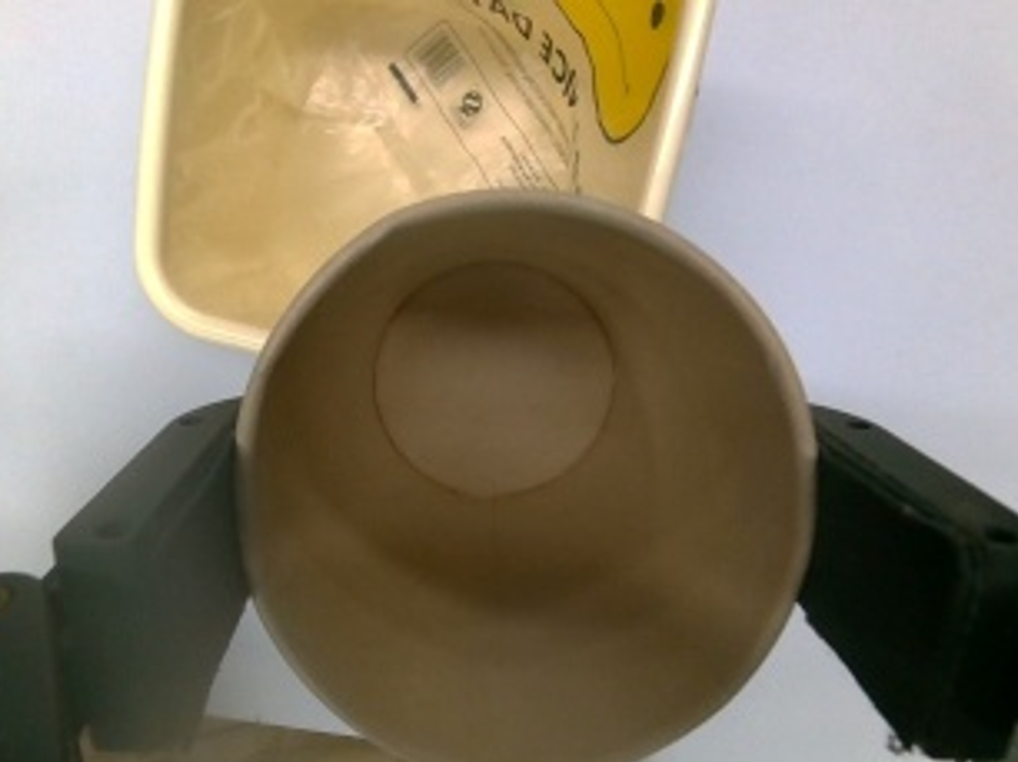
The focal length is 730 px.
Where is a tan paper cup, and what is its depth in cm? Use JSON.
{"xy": [530, 450], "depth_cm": 16.1}
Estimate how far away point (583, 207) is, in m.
0.075
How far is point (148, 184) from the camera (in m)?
0.219
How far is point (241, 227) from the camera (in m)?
0.296
